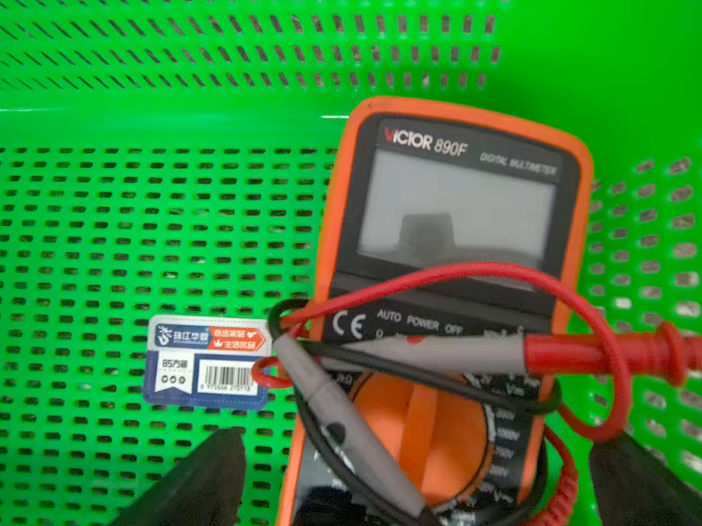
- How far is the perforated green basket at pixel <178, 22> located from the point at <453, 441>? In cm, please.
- Around 15.7cm.
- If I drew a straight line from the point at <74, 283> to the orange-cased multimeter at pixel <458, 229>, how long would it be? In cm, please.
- Around 17.4cm.
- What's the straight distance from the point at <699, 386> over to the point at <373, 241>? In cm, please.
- Around 9.3cm.
